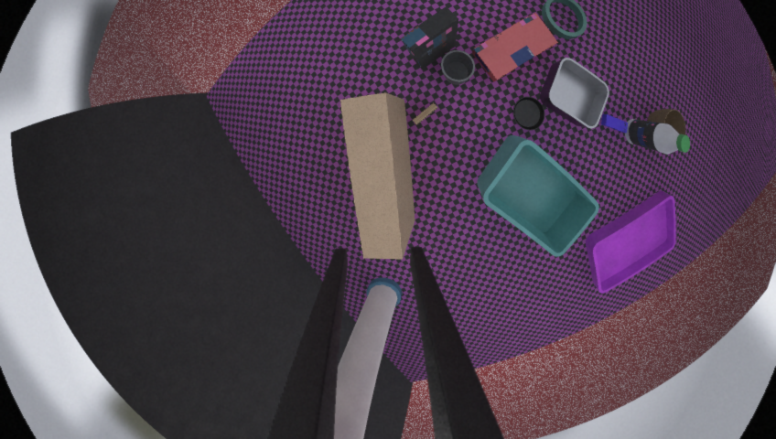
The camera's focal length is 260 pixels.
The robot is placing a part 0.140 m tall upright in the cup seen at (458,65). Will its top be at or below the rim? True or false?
false
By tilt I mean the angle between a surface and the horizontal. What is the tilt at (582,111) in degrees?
0°
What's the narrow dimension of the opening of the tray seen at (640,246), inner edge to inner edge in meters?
0.149 m
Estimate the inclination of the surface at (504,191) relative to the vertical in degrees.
90°
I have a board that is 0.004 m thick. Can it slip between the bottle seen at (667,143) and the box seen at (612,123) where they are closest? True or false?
true
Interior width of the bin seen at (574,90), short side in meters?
0.093 m
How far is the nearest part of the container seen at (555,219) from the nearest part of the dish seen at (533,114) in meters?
0.019 m
